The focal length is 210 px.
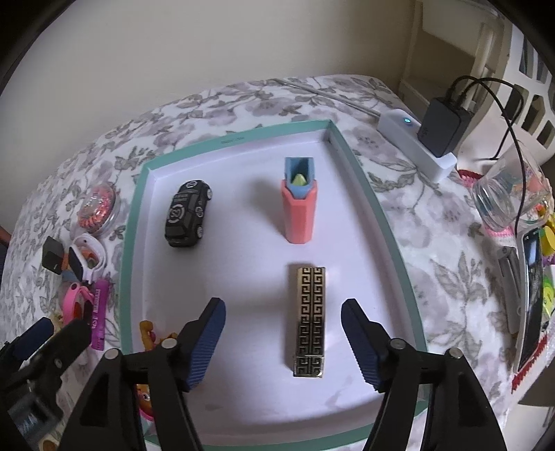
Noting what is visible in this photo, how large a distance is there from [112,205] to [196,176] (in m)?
0.12

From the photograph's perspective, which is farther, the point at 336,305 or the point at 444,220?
the point at 444,220

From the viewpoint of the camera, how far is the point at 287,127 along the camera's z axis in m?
0.22

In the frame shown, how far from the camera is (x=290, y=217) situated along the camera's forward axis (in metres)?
0.14

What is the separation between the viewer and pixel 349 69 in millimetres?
334

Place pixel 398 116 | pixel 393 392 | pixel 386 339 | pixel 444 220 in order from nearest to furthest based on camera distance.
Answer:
pixel 393 392 < pixel 386 339 < pixel 444 220 < pixel 398 116

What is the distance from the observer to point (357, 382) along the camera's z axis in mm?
132

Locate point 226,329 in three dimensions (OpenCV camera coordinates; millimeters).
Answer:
(-44, 67, 157)

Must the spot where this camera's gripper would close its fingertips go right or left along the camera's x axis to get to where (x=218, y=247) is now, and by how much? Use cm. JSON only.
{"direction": "left", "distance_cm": 5.8}

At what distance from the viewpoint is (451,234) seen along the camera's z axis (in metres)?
0.18

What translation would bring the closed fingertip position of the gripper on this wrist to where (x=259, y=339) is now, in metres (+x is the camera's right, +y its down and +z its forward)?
(-0.018, 0.036, 0.023)

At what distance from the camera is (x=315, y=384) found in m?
0.13

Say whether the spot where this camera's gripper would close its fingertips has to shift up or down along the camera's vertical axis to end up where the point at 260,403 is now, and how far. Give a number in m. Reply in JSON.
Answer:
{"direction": "down", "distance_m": 0.085}

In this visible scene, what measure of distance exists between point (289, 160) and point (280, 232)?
0.239ft

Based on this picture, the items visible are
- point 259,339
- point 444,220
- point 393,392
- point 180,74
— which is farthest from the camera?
point 180,74

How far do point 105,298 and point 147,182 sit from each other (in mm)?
144

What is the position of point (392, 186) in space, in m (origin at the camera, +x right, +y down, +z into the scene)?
(0.122, -0.063, 0.205)

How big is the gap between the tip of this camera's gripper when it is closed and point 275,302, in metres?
0.04

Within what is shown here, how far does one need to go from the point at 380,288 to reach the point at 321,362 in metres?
0.08

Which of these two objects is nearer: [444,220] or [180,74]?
[444,220]

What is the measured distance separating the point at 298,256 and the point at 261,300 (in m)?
0.05

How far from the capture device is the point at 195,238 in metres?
0.18

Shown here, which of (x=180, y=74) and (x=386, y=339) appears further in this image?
(x=180, y=74)

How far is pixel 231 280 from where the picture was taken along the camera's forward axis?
17.3 centimetres

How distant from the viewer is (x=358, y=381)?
0.13 meters

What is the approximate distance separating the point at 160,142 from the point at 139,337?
0.921 ft

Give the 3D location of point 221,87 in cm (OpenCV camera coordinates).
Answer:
(-11.9, -31.4, 33.1)
